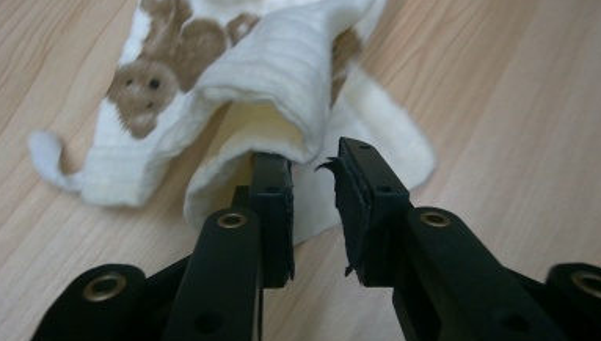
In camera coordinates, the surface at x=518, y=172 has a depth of 15 cm.
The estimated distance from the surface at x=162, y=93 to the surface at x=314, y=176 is 7 cm.
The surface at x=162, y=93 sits 14 cm from the camera.
